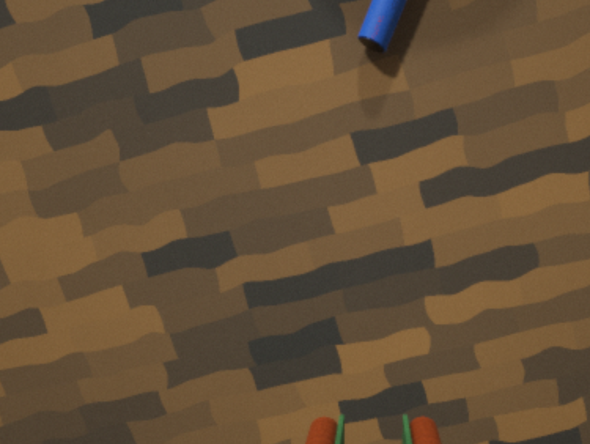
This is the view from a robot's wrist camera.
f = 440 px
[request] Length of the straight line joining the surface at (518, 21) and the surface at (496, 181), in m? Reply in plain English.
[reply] Straight line: 0.055 metres.
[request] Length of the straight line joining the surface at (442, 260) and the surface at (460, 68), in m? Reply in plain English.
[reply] Straight line: 0.069 metres.
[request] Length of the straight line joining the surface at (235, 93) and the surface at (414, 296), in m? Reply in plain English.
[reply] Straight line: 0.099 metres.
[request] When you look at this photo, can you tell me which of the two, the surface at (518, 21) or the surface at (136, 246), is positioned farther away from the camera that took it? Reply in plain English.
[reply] That's the surface at (136, 246).
